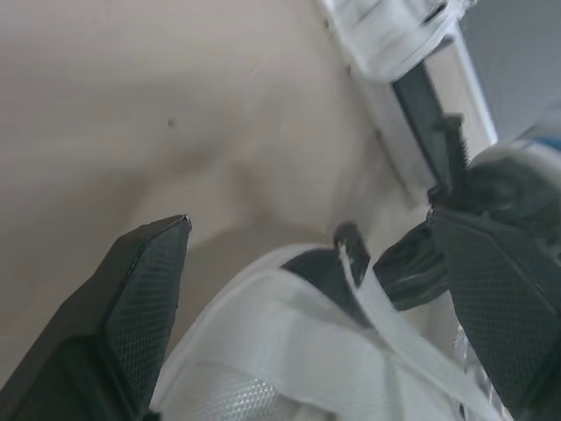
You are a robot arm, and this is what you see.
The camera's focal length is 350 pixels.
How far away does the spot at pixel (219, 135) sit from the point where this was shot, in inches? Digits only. 6.0
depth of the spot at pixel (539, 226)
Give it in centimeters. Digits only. 16.1
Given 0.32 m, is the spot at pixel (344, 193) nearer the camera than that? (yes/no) Yes.
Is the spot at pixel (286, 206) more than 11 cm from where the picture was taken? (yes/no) Yes.
